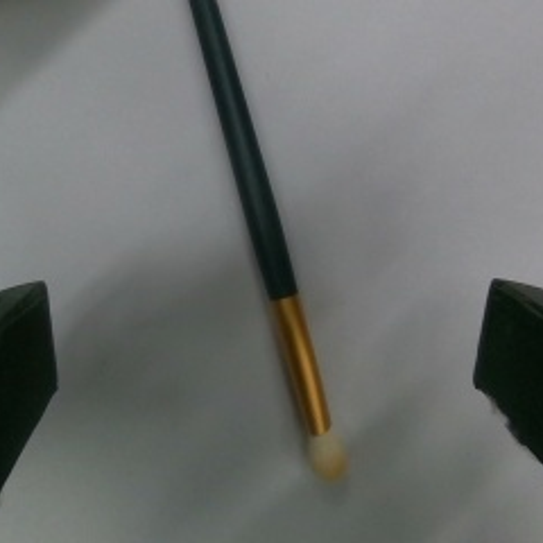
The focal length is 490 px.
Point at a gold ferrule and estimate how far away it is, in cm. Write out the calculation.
Position in the image: (290, 315)
Edges: (285, 300), (320, 433)
Size in the image = √((320 − 285)² + (433 − 300)²) = 138 px
True size ≈ 3.5 cm
Depth = focal length × true size / size in the image = 490 × 3.5 / 138 = 12.4 cm
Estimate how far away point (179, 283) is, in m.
0.123
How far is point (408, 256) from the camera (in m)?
0.125
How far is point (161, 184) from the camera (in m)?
0.120
